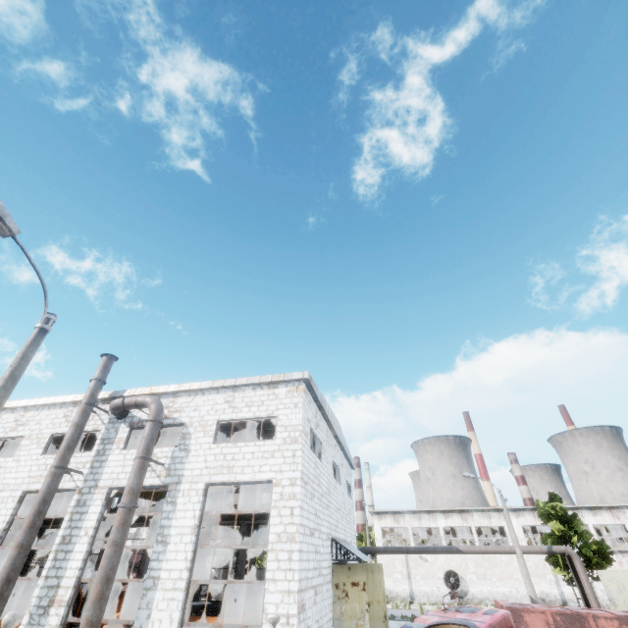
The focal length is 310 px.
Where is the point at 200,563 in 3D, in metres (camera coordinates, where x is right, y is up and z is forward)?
(-9.64, -21.25, 26.72)

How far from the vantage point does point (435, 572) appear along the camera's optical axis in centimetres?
4000

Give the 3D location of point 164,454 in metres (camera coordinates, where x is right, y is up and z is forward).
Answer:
(-6.59, -6.20, 13.84)

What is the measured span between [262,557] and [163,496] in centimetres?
2434

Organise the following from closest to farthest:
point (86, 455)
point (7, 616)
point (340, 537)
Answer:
point (7, 616)
point (86, 455)
point (340, 537)

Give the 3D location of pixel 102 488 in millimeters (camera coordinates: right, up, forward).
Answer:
(-9107, -7501, 13523)

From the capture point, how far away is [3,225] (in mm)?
6508

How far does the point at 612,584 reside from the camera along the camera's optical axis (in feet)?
65.8

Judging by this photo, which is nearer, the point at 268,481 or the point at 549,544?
the point at 268,481

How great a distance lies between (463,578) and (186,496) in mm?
43855

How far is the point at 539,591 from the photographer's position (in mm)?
37062

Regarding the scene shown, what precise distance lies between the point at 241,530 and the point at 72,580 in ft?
57.4

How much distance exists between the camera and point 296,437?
13055 mm

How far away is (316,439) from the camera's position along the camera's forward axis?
53.1ft

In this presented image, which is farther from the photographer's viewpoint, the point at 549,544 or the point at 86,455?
the point at 549,544

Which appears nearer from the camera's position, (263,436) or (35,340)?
(35,340)

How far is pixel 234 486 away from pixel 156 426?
13.8 ft

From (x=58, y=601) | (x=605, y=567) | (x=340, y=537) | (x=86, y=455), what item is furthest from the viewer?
(x=605, y=567)

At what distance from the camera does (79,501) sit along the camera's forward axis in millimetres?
13367

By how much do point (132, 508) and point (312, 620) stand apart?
7662mm

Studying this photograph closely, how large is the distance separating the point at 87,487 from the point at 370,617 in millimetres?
17620

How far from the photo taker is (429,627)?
927 centimetres

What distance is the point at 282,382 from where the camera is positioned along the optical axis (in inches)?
578
